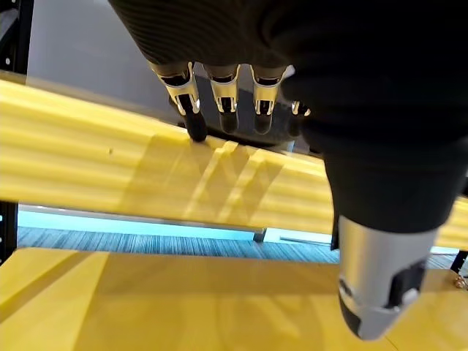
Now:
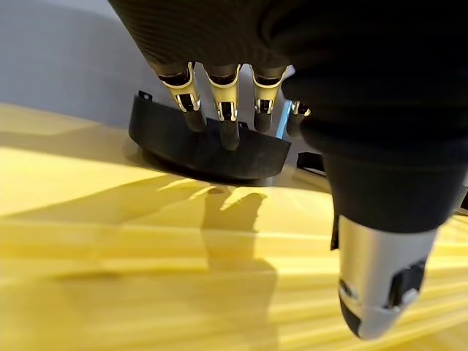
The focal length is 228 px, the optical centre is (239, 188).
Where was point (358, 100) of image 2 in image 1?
on the gripper
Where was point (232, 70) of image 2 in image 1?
on the gripper
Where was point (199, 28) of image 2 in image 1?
on the gripper
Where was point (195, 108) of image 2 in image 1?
on the gripper
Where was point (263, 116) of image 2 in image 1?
on the gripper
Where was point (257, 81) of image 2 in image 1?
on the gripper
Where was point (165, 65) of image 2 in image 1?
on the gripper
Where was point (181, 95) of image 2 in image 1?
on the gripper
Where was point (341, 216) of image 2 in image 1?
on the gripper
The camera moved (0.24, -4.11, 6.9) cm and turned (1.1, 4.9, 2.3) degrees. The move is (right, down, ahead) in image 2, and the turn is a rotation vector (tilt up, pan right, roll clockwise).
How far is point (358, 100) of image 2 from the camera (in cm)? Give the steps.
Match in image 1: it moves with the camera, so can't triangulate
Depth by eye ≈ 4.8 cm
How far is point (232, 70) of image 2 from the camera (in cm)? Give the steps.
Match in image 1: it moves with the camera, so can't triangulate
Depth by eye ≈ 13.7 cm
